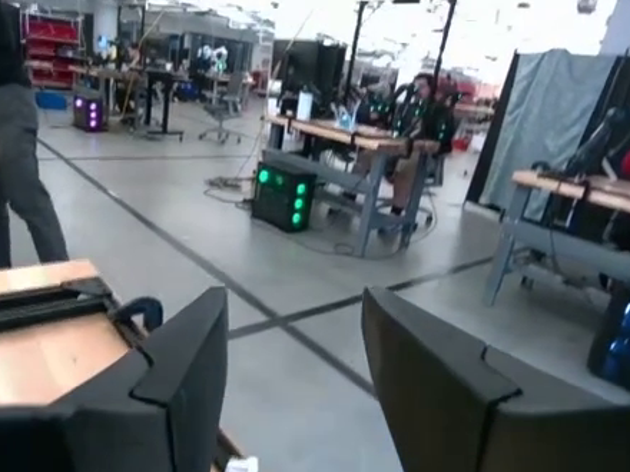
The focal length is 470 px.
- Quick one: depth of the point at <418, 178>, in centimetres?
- ~370.3 centimetres
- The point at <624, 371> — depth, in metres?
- ~2.381 metres
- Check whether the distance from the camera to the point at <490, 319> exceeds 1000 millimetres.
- yes
